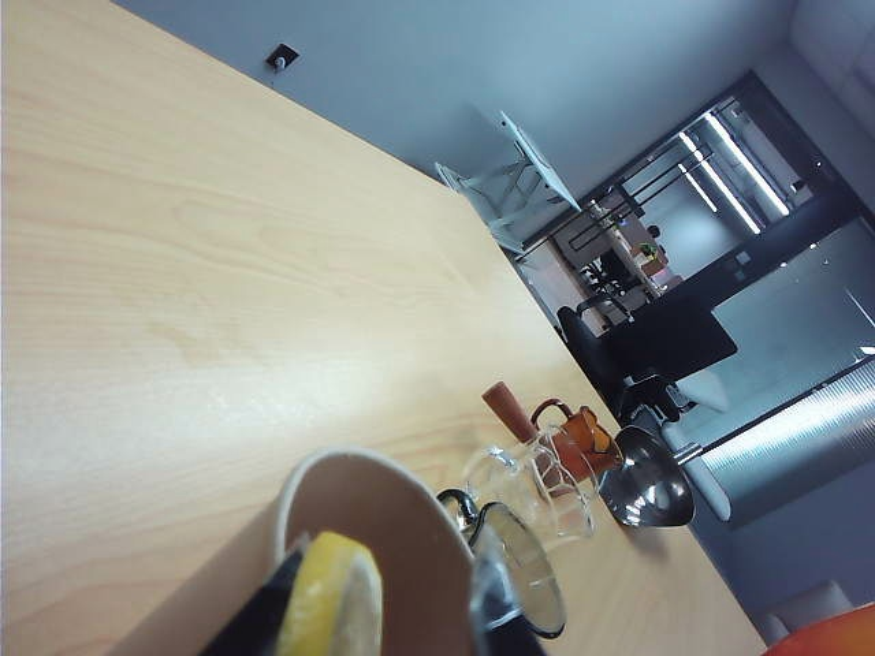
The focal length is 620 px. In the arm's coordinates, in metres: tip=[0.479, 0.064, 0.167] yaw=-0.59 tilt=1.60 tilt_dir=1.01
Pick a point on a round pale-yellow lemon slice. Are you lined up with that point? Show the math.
Round pale-yellow lemon slice: pixel (331, 604)
Where the gripper would land if it went straight down: (372, 590)
Offset right in the picture ≈ -0.008 m
Offset up in the picture ≈ -0.009 m
Picture right, in the arm's axes = (cos(yaw), sin(yaw)) = (cos(-0.59), sin(-0.59)) = (0.831, -0.556)
Picture up, in the arm's axes = (-sin(yaw), cos(yaw)) = (0.556, 0.831)
Move = offset right × picture right + offset up × picture up = -0.008 × (0.831, -0.556) + (-0.009) × (0.556, 0.831) = (-0.012, -0.003) m
Target = tip + move = (0.479, 0.064) + (-0.012, -0.003) = (0.467, 0.061) m
Length of the move = √((-0.012)² + (-0.003)²) = 0.012 m
Lined up (within 0.02 m)? 0.012 < 0.02, so yes
